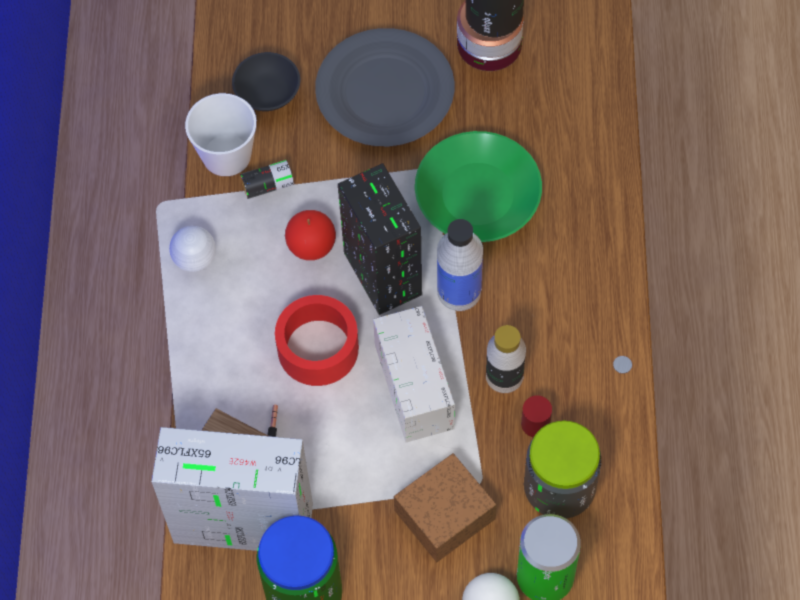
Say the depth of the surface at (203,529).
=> 2.24m
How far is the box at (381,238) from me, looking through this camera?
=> 2.27m
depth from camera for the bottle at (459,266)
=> 2.32m
